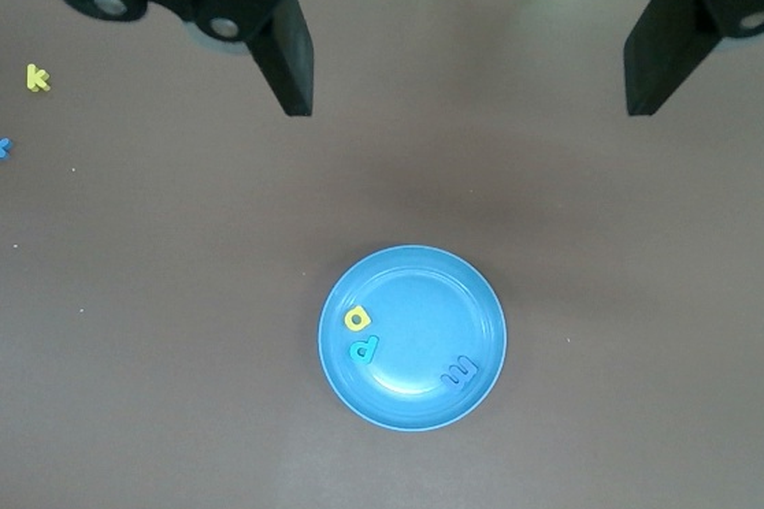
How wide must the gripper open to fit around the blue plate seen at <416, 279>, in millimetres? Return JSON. {"estimate_mm": 199}
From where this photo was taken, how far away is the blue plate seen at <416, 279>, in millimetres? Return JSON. {"estimate_mm": 587}
